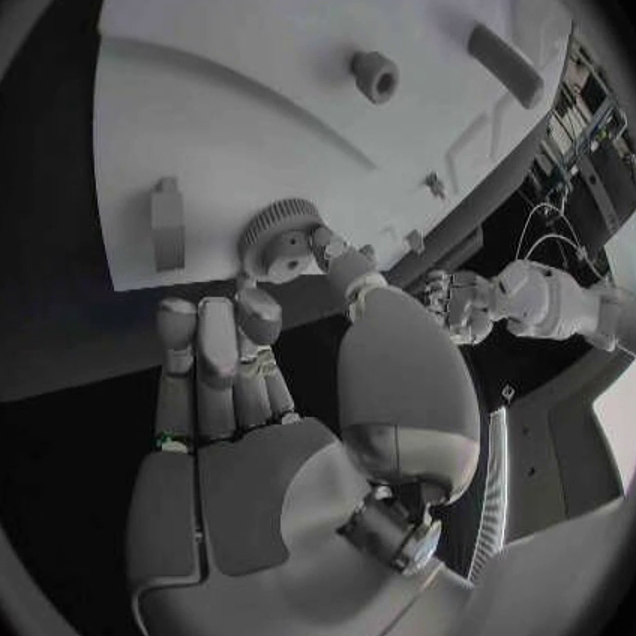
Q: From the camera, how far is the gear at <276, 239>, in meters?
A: Roughly 0.12 m from the viewpoint.
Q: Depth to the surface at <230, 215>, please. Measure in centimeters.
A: Roughly 10 cm.
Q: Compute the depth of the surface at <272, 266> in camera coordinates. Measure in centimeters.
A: I'd estimate 13 cm.
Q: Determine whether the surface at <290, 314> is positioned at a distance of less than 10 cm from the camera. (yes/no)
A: no
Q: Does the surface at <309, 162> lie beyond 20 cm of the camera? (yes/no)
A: no
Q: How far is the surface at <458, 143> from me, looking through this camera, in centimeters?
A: 13 cm.
